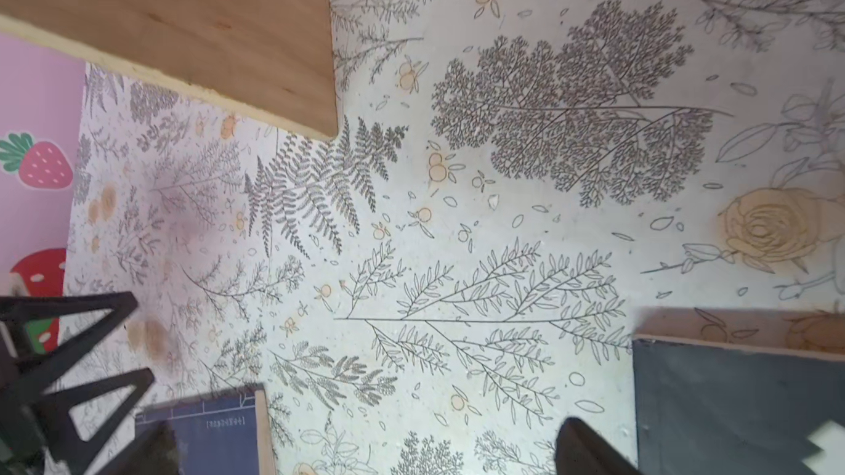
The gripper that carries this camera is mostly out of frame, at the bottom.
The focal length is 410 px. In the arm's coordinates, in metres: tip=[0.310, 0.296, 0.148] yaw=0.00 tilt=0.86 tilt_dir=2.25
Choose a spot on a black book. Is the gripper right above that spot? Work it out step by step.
Black book: pixel (742, 425)
Spot straight below the gripper: (533, 364)
Offset right in the picture ~ 0.074 m
Offset up in the picture ~ -0.010 m
Picture right, in the arm's axes = (cos(yaw), sin(yaw)) = (cos(0.00), sin(0.00)) = (1.000, 0.000)
Picture up, in the arm's axes = (-sin(yaw), cos(yaw)) = (0.000, 1.000)
Move = offset right * picture right + offset up * picture up = 0.074 * (1.000, 0.000) + (-0.010) * (0.000, 1.000) = (0.074, -0.010) m
Goal = tip + move = (0.310, 0.296) + (0.074, -0.010) = (0.384, 0.286) m
Length of the move = sqrt(0.074**2 + (-0.010)**2) = 0.075 m
Lined up (within 0.02 m)? 0.075 >= 0.02, so no
